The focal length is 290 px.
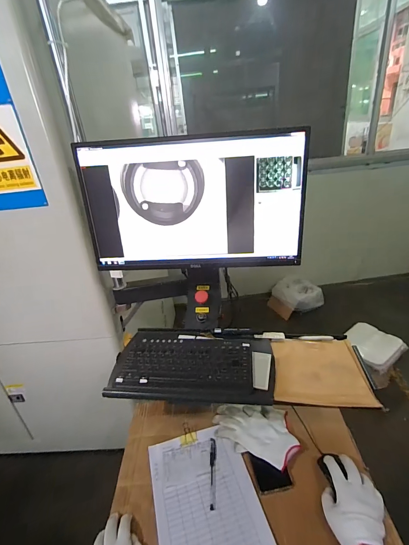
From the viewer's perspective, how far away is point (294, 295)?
6.811 feet

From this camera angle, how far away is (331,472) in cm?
58.4

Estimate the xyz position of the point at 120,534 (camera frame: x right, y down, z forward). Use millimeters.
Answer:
(-161, 498, 544)

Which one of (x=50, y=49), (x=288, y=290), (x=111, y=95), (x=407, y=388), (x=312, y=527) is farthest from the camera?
(x=288, y=290)

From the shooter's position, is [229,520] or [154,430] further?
[154,430]

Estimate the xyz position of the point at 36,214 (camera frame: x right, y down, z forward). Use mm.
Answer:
(-524, -180, 889)

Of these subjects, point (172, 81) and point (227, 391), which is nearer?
point (227, 391)

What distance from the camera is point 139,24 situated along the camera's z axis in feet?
5.248

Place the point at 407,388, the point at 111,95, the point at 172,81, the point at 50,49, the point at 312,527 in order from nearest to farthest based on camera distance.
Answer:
the point at 312,527 → the point at 50,49 → the point at 111,95 → the point at 407,388 → the point at 172,81

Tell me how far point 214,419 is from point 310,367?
0.287m

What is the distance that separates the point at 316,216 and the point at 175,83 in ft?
4.767

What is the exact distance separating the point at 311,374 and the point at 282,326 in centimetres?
144.7

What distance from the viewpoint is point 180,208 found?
713 mm

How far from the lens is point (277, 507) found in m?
0.578

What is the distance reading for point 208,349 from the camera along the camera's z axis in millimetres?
716

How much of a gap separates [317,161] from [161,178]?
6.311 ft

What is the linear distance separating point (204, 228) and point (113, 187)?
24.6 cm

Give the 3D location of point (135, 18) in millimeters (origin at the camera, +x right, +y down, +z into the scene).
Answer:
(-378, -1401, 1573)

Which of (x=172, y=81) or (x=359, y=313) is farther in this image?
(x=359, y=313)

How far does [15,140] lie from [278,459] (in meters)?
0.984

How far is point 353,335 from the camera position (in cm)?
145.9

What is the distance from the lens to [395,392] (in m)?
1.454

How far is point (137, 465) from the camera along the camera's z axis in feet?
2.242
